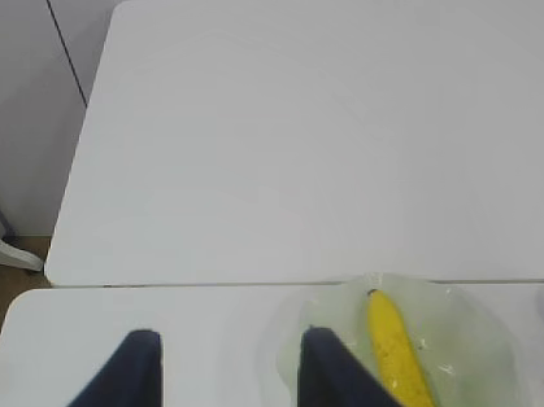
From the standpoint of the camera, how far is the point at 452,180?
32.14 inches

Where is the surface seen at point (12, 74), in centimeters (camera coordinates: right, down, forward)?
(-51.8, -25.8, 124.5)

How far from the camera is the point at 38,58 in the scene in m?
1.216

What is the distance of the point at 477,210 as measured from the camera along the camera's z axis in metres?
0.785

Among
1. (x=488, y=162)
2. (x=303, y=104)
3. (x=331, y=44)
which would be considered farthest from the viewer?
(x=331, y=44)

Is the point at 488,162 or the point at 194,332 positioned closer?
the point at 194,332

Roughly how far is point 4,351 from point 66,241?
0.154m

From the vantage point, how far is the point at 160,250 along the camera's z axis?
0.767 metres

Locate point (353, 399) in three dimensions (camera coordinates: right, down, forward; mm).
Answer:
(11, 28, 92)

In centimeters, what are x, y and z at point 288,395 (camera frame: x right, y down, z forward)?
(1.7, 19.3, 64.5)

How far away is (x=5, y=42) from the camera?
118.5 cm

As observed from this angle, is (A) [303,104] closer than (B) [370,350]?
No

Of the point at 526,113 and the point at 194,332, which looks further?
the point at 526,113

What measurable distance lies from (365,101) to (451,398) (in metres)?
0.439

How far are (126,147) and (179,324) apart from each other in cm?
30.0

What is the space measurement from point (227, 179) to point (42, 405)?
355mm

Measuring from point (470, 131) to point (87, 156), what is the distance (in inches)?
20.41

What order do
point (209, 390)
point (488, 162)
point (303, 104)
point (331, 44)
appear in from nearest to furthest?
point (209, 390) < point (488, 162) < point (303, 104) < point (331, 44)

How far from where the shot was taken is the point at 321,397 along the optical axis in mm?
99

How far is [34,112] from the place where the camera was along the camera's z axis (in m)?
1.321

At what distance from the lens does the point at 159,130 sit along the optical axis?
35.57 inches

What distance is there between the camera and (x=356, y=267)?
74.0 centimetres

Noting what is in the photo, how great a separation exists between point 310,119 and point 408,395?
42.3cm
